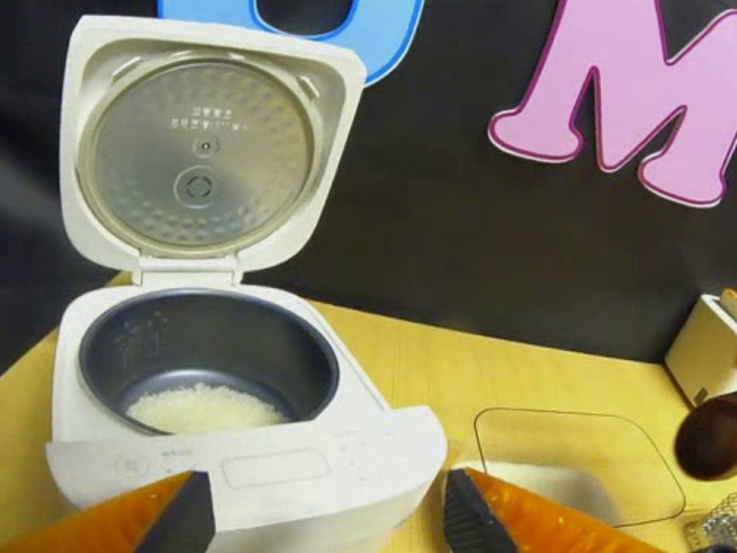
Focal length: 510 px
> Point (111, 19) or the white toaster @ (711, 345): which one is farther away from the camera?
The white toaster @ (711, 345).
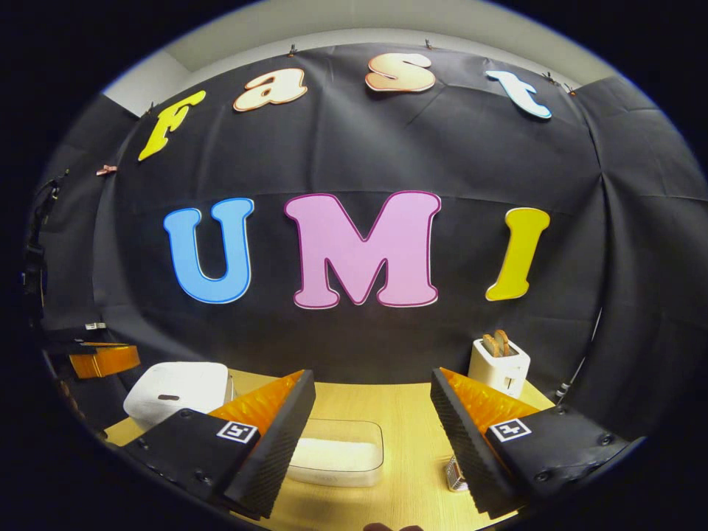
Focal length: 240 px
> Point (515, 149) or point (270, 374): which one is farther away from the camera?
Point (270, 374).
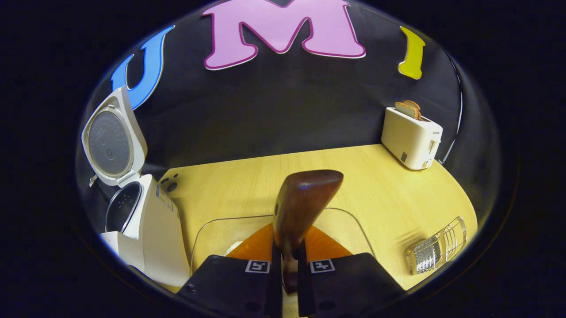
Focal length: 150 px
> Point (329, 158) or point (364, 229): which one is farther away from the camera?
Point (329, 158).
